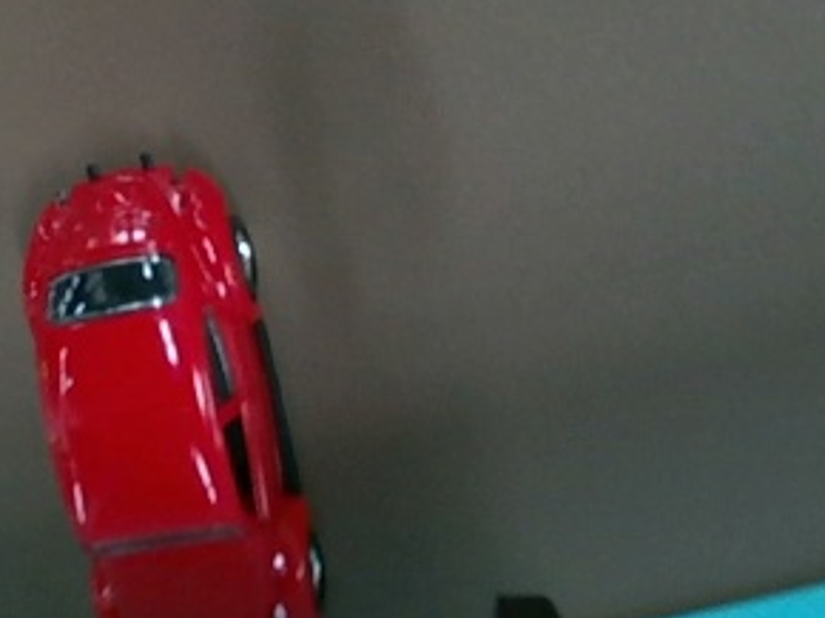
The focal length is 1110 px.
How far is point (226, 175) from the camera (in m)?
0.21
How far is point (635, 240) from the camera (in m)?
0.20
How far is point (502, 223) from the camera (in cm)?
20.6
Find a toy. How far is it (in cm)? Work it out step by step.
Pixel: (169, 434)
Edges: (53, 448), (280, 397)
Size in pixels = sqrt((280 - 53)^2 + (448 - 397)^2) = 233 px
Physical size: about 4.3 cm
Depth = focal length * physical size / size in pixels = 1110 * 4.3 / 233 = 20.5 cm
